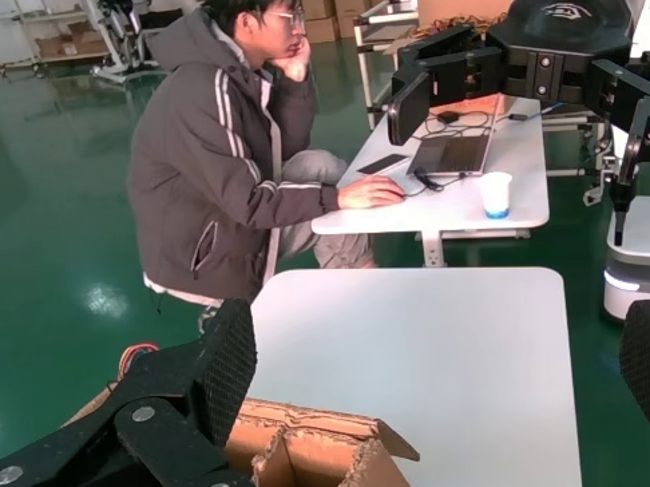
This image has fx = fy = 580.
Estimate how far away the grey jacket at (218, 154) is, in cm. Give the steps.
Real span ≈ 48.8 cm
Endpoints: (129, 172), (309, 137)
Span in pixels = √((309 - 129)² + (172 - 137)²) = 183 px
Distance from the camera = focal length × real span / span in pixels = 580 × 48.8 / 183 = 154.7 cm
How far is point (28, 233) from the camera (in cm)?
320.5
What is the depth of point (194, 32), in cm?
144.0
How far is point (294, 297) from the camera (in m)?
1.099
